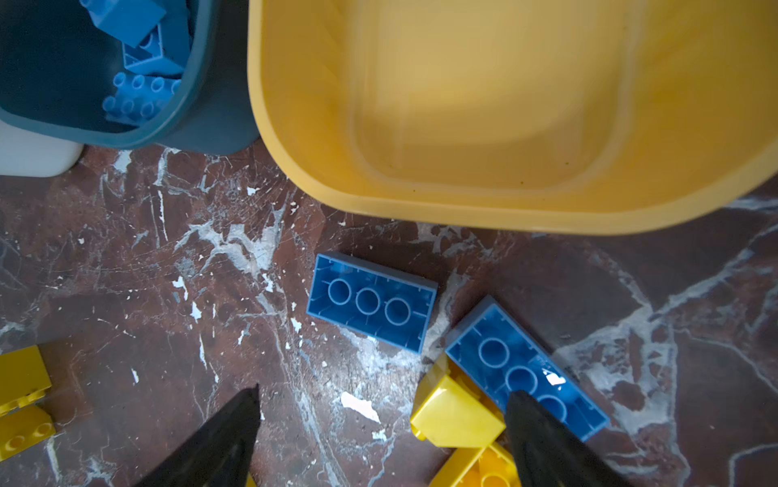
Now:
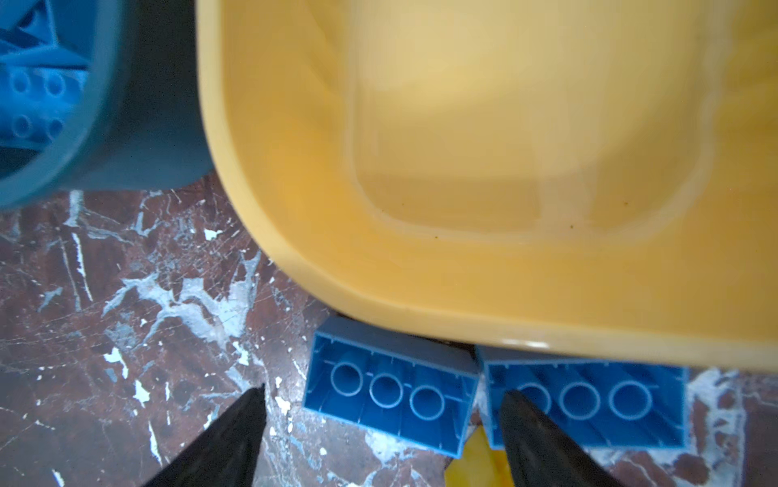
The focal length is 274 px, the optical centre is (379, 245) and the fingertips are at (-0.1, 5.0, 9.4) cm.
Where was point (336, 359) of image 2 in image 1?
[333, 277]
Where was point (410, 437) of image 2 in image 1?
[383, 337]
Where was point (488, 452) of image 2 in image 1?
[447, 363]
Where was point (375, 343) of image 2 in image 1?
[361, 265]
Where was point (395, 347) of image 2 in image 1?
[375, 269]
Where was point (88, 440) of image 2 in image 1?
[157, 347]
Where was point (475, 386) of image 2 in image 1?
[434, 301]
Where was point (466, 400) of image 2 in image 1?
[427, 311]
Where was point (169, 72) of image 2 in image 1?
[230, 66]
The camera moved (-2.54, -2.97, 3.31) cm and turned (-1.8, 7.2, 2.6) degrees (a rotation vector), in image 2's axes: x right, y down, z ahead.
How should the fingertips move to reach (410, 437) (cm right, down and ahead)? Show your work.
Match in image 1: (383, 337)
Lens distortion: small
Without the rotation = (383, 337) rotated by (1.8, -7.2, -2.6) degrees = (353, 328)
Shift in y = 328 - 437 = -109 px
Pixels from centre = 328 - 245 = 83 px
Depth = (focal length × move down - pixels from centre × move ahead) / shift = (274 × (-2.97) - 83 × 3.31) / (-109) = (-813.78 - 274.73) / (-109) = -1088.51 / (-109) = 10.0 cm
Right of the camera ≈ 1.1 cm
Down from the camera ≈ 6.6 cm
Offset = (right, down, depth) - fingertips = (1.1, 6.6, 10.0) - (-0.1, 5.0, 9.4) = (1.2, 1.6, 0.6) cm
Would closing now pinch that exact spot? maybe
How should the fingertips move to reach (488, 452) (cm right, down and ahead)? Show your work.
Match in image 1: (447, 363)
Lens distortion: small
Without the rotation = (447, 363) rotated by (1.8, -7.2, -2.6) degrees = (416, 348)
Shift in y = 348 - 452 = -104 px
Pixels from centre = 348 - 245 = 103 px
Depth = (focal length × move down - pixels from centre × move ahead) / shift = (274 × (-2.97) - 103 × 3.31) / (-104) = (-813.78 - 340.93) / (-104) = -1154.71 / (-104) = 11.1 cm
Right of the camera ≈ 4.5 cm
Down from the camera ≈ 7.8 cm
Offset = (right, down, depth) - fingertips = (4.5, 7.8, 11.1) - (-0.1, 5.0, 9.4) = (4.6, 2.8, 1.7) cm
Would closing now pinch that exact spot? no
